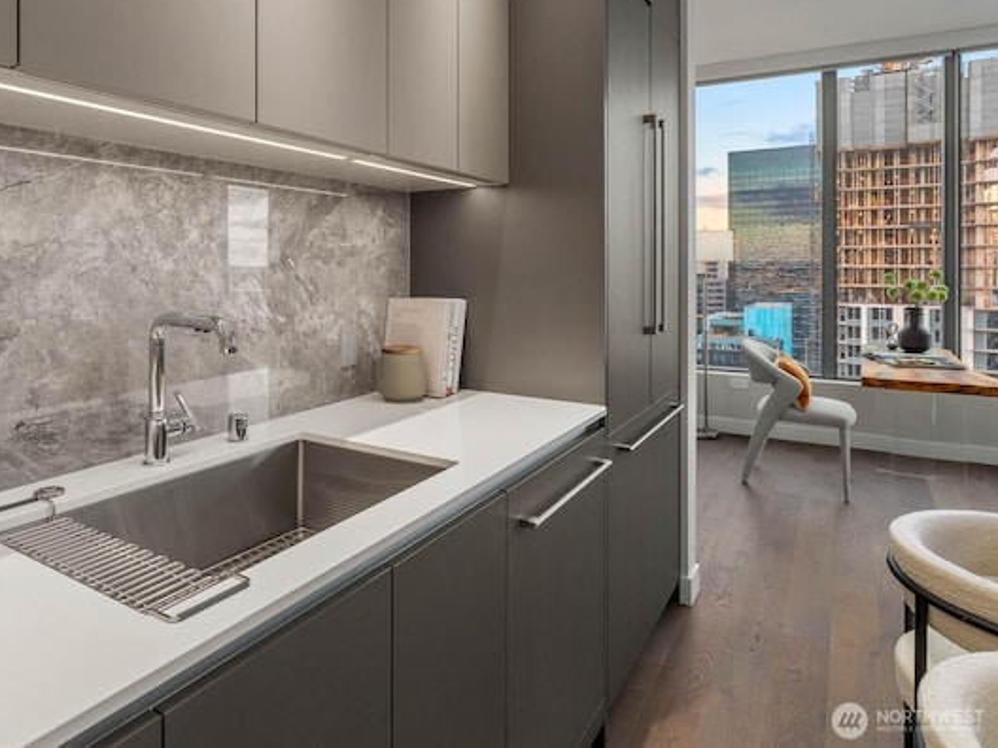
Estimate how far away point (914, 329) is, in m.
4.500
